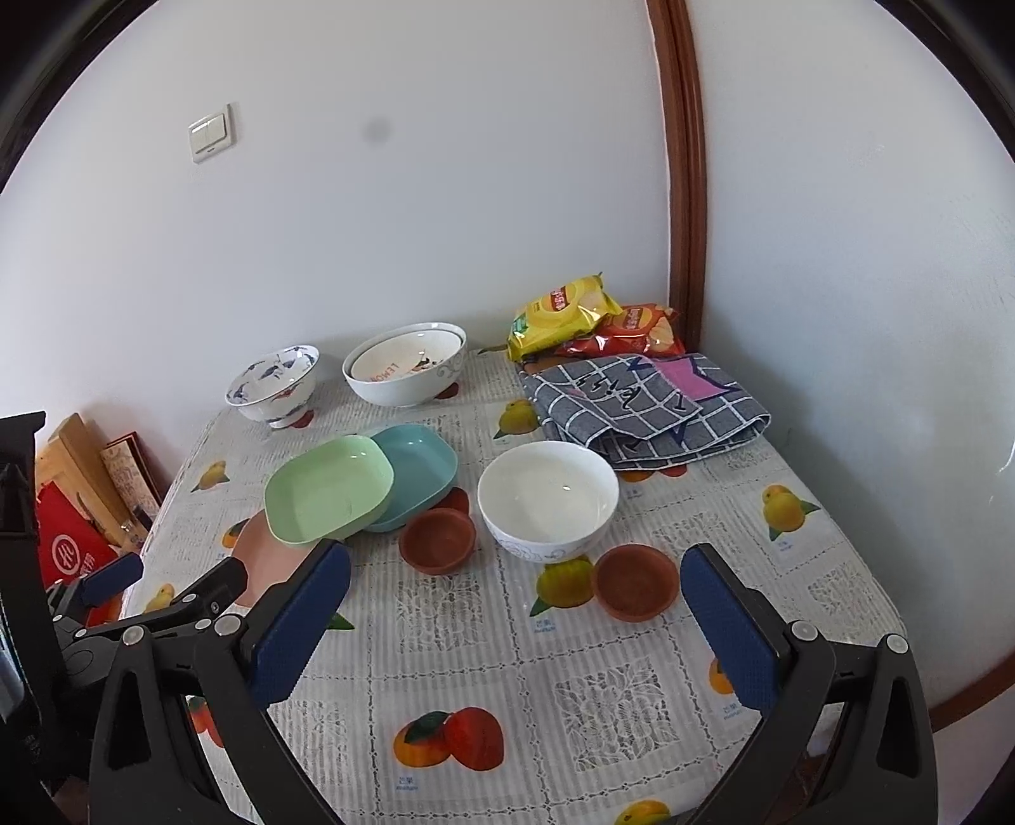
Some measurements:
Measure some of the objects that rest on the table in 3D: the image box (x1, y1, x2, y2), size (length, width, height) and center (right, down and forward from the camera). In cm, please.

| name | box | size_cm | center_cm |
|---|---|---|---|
| brown clay bowl | [592, 544, 679, 623] | [6.6, 6.3, 2.8] | [10.5, 14.3, 28.9] |
| brown clay bowl | [398, 508, 476, 576] | [6.8, 6.8, 2.8] | [-6.3, 12.5, 34.7] |

